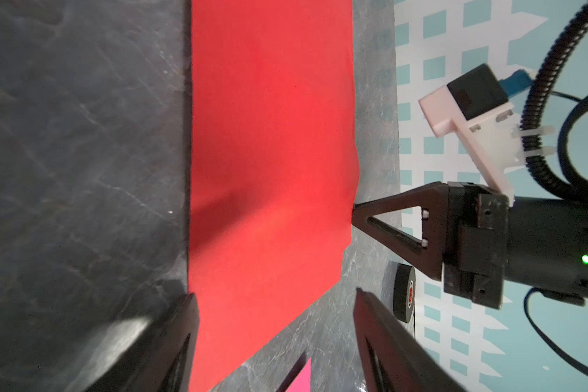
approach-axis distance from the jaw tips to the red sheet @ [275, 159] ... 2.5 inches
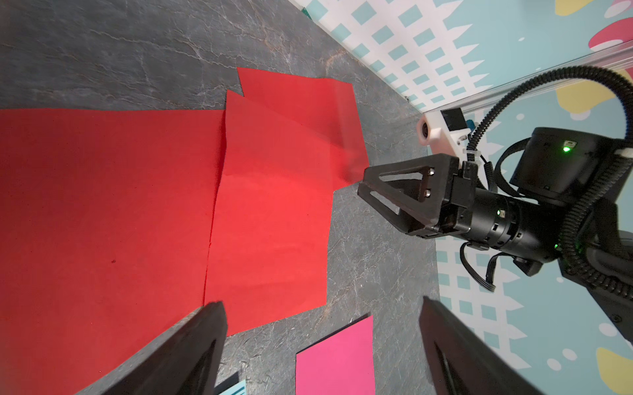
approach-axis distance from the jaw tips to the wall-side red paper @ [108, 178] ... 2.9 inches
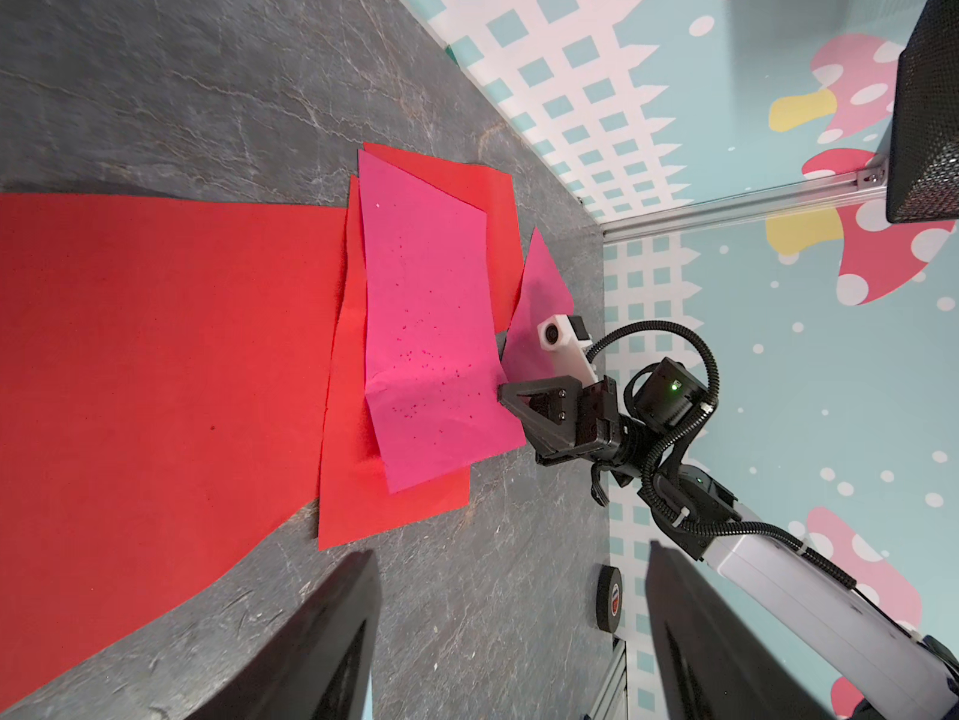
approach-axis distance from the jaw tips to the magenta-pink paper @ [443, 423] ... 7.7 inches
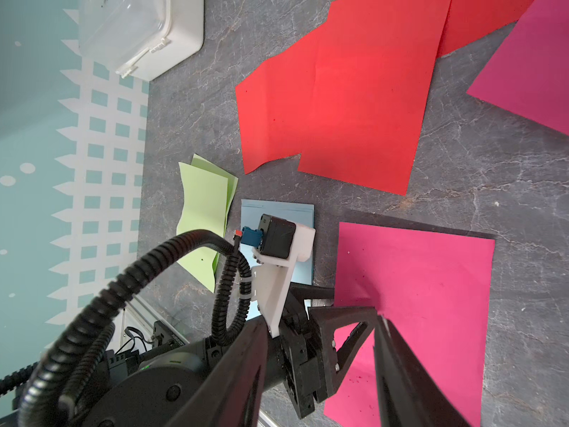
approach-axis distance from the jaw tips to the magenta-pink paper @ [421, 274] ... 5.1 inches
